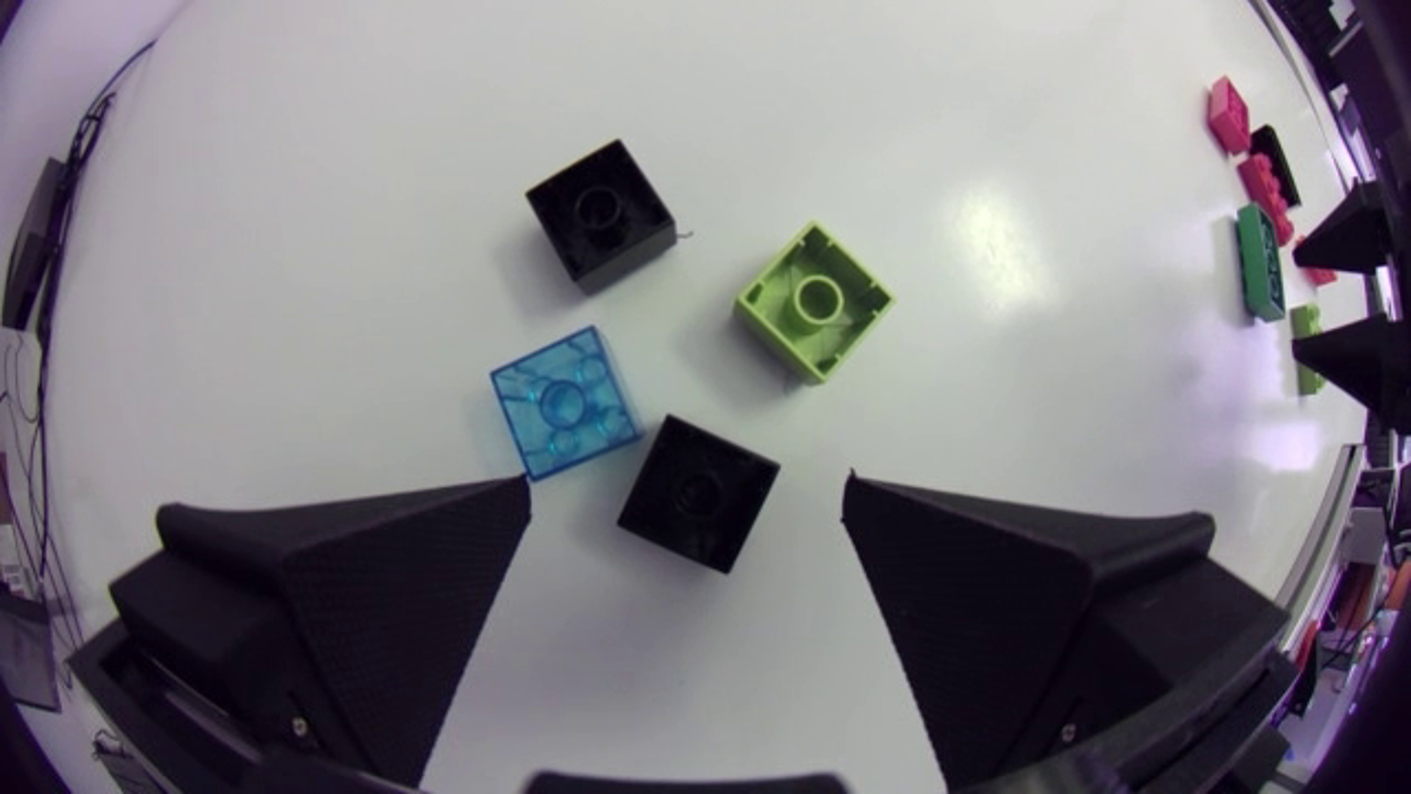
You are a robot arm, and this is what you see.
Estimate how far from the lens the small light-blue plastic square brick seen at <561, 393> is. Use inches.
about 5.0 in
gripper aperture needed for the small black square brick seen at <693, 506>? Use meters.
about 0.031 m
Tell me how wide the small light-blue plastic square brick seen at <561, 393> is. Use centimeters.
about 3.1 cm
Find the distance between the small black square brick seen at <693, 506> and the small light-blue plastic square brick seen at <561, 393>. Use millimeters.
about 45 mm
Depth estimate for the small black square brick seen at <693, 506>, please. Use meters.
about 0.126 m
